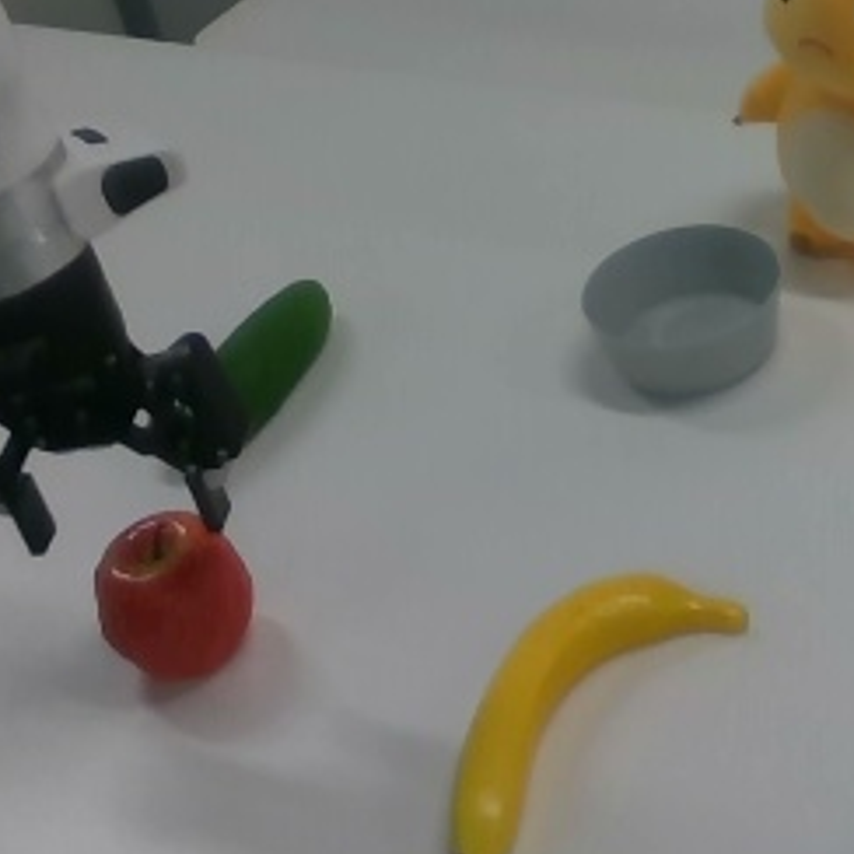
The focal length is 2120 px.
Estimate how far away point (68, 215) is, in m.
0.940
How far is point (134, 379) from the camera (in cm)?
99.2
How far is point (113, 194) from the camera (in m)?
0.959
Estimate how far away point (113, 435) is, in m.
1.001
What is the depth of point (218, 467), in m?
1.034
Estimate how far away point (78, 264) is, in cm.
96.5
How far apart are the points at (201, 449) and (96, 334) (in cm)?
8.1
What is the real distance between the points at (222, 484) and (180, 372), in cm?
7.7
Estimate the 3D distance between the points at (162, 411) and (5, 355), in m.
0.091
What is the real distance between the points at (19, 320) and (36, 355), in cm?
2.0
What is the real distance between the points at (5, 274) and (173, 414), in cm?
12.9
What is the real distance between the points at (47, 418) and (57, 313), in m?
0.075
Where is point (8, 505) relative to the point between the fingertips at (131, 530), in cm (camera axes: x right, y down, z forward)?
-5.5, -1.5, -1.9
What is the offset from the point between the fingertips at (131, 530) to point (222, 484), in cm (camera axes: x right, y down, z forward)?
5.0, -2.5, -2.2
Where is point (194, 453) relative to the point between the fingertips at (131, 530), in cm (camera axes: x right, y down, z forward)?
4.1, -4.3, -4.3
